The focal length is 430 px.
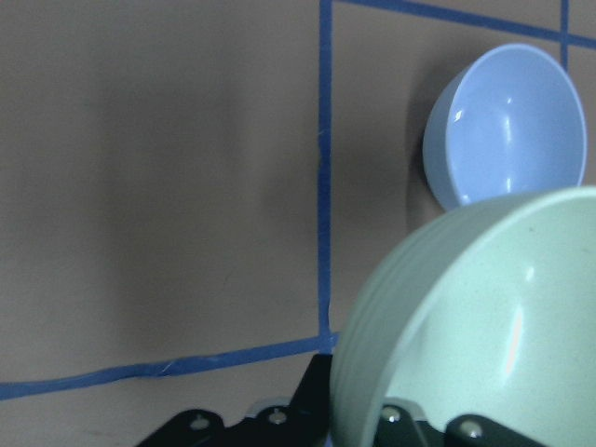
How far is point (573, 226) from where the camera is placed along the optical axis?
0.147 m

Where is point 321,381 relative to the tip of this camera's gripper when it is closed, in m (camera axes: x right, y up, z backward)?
(-0.006, 0.009, 0.025)

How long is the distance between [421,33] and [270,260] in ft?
0.676

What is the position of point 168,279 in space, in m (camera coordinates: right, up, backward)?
(-0.082, -0.034, -0.266)

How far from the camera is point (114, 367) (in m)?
0.256

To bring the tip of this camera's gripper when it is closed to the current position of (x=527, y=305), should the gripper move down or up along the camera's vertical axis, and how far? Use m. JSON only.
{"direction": "up", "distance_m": 0.025}

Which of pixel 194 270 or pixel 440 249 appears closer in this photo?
pixel 440 249

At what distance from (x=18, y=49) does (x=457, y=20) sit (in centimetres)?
30.4

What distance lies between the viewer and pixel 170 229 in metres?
0.265

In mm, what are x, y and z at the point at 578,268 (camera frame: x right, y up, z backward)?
(103, -16, -159)

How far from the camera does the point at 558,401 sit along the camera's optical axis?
17.5cm

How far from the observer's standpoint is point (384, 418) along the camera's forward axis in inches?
4.40

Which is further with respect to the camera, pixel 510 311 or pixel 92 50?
pixel 92 50

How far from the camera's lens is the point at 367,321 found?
0.121m

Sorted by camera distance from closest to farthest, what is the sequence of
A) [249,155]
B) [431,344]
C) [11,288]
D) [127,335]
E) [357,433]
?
[357,433] < [431,344] < [11,288] < [127,335] < [249,155]

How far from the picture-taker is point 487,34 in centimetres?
35.3

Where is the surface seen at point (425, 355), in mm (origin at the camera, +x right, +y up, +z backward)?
(48, -50, -167)

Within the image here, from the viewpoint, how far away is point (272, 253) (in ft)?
0.957

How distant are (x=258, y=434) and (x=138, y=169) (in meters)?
0.192

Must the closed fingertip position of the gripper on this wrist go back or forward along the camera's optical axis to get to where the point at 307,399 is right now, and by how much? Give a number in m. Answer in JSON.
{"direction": "back", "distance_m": 0.036}

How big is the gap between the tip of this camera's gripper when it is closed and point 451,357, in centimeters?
4.9

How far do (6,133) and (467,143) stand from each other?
30.9 cm

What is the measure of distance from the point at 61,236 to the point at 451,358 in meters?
0.212

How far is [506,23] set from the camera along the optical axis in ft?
1.181

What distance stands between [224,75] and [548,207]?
0.205 meters

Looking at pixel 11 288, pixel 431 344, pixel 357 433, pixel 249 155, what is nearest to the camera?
pixel 357 433

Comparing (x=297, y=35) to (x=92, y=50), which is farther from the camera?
(x=297, y=35)
